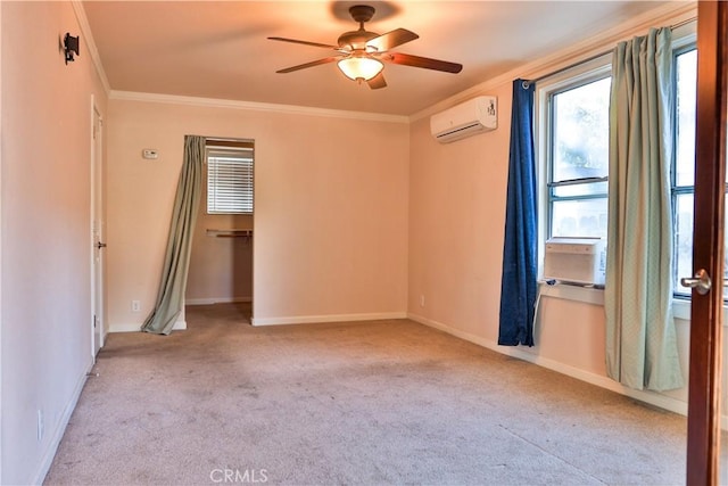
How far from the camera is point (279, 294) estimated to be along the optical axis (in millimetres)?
5707

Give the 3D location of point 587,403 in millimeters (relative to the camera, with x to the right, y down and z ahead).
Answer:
(1410, 1012, 3139)

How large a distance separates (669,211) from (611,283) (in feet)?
1.90

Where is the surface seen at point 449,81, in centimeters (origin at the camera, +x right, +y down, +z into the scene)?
(79, -149, 460)

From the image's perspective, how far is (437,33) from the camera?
3.49 meters

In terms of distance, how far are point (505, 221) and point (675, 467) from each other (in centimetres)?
230

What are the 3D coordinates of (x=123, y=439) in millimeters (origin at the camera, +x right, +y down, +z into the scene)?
(-1231, 1007, 2545)

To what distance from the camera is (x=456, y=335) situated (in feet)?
16.7

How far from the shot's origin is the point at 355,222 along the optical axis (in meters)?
6.02

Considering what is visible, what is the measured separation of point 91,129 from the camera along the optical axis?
377 cm

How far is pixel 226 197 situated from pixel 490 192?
4.32 metres

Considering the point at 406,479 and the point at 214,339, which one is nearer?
the point at 406,479

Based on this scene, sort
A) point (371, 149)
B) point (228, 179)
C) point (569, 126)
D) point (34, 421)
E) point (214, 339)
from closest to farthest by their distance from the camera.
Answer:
point (34, 421), point (569, 126), point (214, 339), point (371, 149), point (228, 179)

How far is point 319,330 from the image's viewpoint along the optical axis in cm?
534

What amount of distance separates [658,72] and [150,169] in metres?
4.61

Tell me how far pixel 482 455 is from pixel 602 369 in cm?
152

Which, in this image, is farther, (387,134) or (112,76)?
(387,134)

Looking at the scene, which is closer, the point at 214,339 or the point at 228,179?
the point at 214,339

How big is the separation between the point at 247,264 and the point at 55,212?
520cm

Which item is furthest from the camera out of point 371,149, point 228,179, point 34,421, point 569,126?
point 228,179

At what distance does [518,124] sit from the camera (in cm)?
407

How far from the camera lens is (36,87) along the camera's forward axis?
2121 mm

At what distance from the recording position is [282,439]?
2574mm
